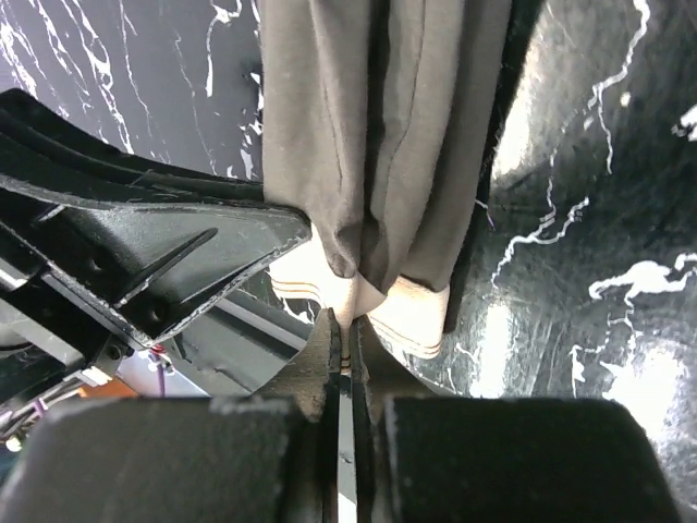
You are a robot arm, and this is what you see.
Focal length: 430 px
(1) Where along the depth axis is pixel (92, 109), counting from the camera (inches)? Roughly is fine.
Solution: Approximately 11 in.
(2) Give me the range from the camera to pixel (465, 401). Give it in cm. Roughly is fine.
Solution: About 3 cm.
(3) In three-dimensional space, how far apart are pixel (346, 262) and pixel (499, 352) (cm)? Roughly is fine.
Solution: It comes to 7 cm.
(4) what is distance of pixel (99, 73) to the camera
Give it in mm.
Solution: Somewhere near 249 mm.
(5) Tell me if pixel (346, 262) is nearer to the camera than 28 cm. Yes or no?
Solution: Yes.
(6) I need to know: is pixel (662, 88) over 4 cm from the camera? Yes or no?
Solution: Yes.
